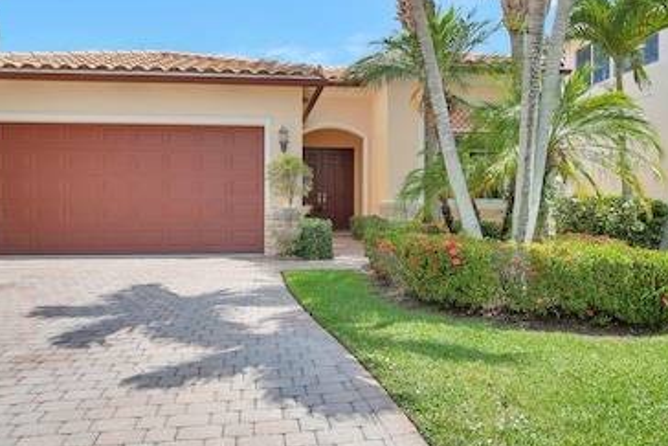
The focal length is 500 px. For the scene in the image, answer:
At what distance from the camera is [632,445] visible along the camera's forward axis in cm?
307

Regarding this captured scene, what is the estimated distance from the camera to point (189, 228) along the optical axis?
11609 mm

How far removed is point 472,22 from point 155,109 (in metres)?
7.16

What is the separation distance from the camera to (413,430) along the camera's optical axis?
329cm

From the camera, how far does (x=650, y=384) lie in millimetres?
4026

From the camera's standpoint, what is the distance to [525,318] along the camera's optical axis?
19.9ft

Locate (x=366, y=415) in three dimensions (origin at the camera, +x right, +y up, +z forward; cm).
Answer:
(21, -133, 350)

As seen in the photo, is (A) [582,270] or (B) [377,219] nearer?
(A) [582,270]

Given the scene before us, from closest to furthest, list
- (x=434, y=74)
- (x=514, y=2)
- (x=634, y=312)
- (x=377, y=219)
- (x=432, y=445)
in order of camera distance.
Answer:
1. (x=432, y=445)
2. (x=634, y=312)
3. (x=434, y=74)
4. (x=514, y=2)
5. (x=377, y=219)

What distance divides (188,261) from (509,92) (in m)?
7.07

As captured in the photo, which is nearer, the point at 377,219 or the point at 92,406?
the point at 92,406

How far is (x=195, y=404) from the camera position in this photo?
365cm

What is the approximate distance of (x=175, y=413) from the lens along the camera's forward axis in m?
3.49

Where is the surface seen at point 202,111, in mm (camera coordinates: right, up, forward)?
(-3106, 2637, 11370)

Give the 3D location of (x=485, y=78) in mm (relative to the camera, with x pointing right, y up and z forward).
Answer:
(4150, 4050, 13889)

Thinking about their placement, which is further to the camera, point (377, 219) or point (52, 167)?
point (377, 219)

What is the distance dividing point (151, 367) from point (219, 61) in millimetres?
9494

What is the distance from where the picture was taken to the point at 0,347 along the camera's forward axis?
4885 mm

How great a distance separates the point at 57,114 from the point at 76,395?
913 centimetres

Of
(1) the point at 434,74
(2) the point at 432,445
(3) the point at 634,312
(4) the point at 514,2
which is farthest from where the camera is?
(4) the point at 514,2

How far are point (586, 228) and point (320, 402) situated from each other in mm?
10729

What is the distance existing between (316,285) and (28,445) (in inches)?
206

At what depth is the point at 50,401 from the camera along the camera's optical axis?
367 centimetres
